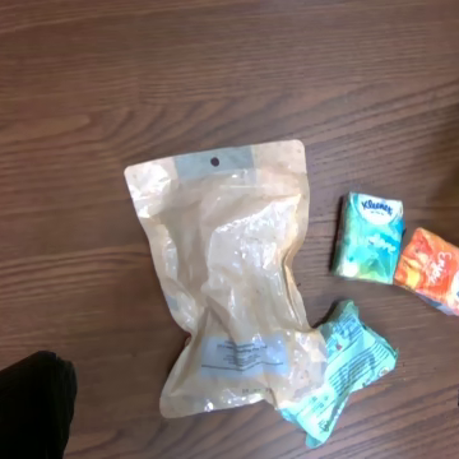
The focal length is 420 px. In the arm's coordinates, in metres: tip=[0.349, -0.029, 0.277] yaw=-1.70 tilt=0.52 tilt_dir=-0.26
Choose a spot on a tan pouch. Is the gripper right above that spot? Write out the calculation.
Tan pouch: at (231, 287)
Spot straight below the gripper: (238, 291)
Error right in the image ≈ -0.005 m
Error up in the image ≈ 0.002 m
Image right, in the arm's axes = (cos(yaw), sin(yaw)) = (cos(-1.70), sin(-1.70)) = (-0.129, -0.992)
Image up, in the arm's axes = (-sin(yaw), cos(yaw)) = (0.992, -0.129)
Move = error right · image right + error up · image up = -0.005 · (-0.129, -0.992) + 0.002 · (0.992, -0.129) = (0.003, 0.005) m
New position = tip + move = (0.349, -0.029) + (0.003, 0.005) = (0.352, -0.024) m
Distance to move = √(0.003² + 0.005²) = 0.006 m
Lined up (within 0.02 m)? 0.006 < 0.02, so yes
